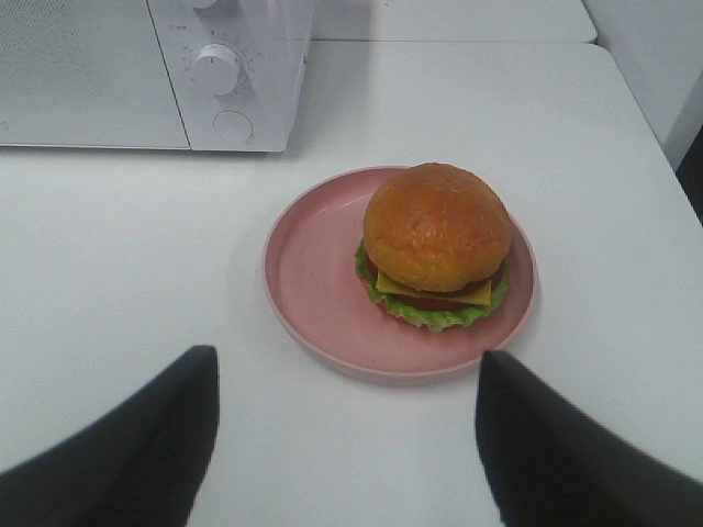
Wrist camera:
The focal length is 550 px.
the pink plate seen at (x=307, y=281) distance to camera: 43.5cm
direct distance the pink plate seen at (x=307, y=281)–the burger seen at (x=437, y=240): 13.1cm
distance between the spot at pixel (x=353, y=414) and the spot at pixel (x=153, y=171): 31.7cm
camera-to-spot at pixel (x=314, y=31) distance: 70.4cm
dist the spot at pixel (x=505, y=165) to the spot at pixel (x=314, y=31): 33.3cm
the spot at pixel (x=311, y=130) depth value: 56.9cm
